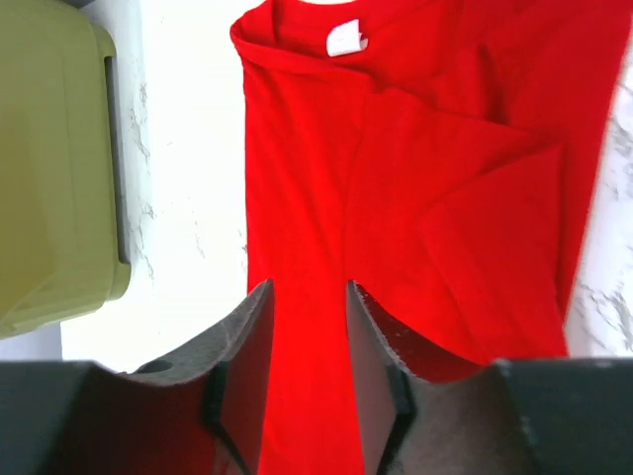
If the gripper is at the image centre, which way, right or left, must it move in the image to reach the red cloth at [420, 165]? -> Right.
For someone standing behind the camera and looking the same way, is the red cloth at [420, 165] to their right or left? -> Right.
